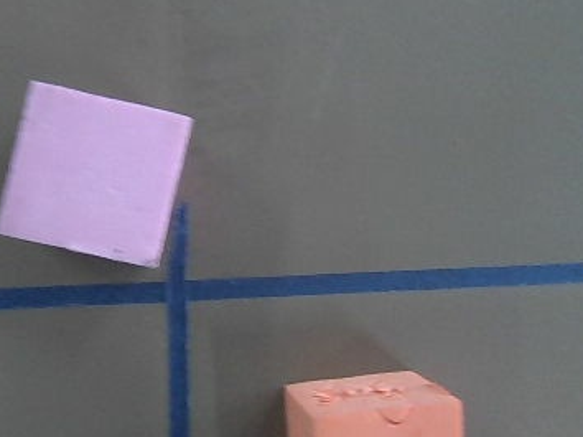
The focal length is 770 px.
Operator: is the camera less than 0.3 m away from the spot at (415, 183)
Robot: No
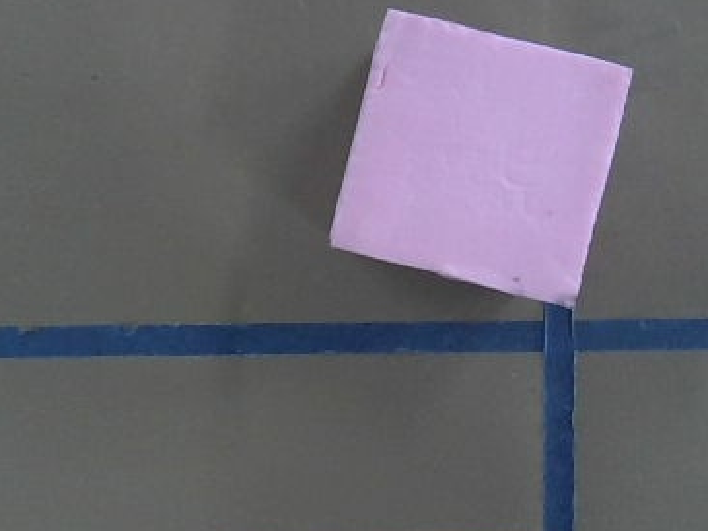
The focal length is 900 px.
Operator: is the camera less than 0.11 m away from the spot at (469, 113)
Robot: No
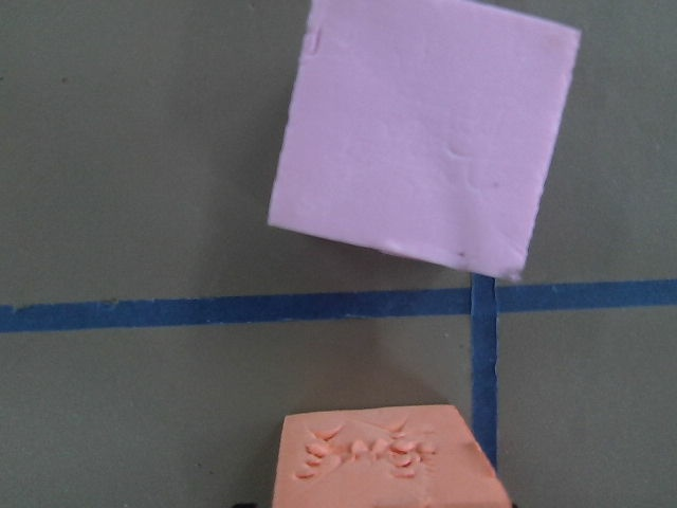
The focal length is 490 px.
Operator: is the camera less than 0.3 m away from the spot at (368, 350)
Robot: Yes
